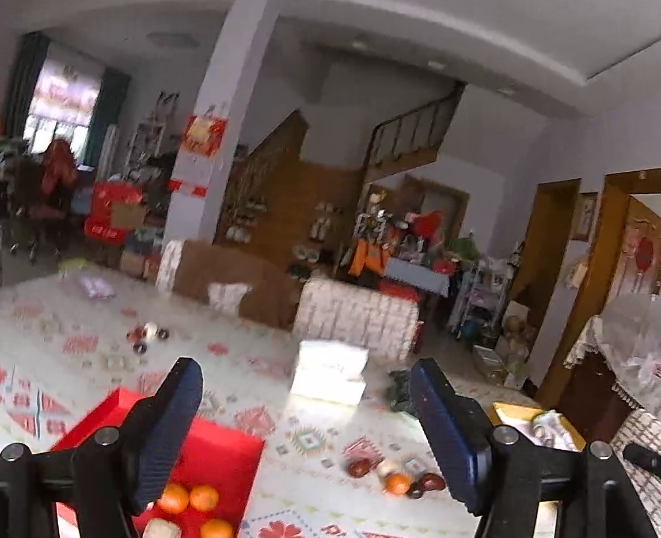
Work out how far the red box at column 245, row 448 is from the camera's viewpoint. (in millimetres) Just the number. 438
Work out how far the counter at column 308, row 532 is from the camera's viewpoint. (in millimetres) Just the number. 332
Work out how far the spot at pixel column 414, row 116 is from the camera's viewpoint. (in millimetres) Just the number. 4774
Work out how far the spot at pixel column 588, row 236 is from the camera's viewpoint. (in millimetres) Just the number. 2552
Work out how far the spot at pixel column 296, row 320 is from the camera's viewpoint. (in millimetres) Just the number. 1164
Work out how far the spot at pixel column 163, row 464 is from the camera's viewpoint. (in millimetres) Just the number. 71
